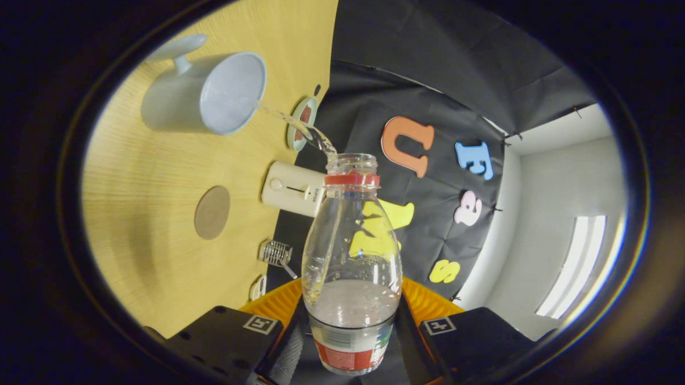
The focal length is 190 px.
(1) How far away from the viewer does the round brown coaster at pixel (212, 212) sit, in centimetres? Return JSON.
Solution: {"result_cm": 24.8}
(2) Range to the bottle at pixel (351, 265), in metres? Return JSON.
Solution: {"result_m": 0.085}
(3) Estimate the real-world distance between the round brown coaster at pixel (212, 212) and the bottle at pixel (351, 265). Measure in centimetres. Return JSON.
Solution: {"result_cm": 27.1}
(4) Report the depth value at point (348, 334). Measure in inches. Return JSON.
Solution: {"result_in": 2.9}
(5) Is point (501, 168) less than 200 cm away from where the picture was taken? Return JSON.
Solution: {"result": true}
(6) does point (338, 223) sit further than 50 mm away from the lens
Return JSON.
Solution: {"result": true}
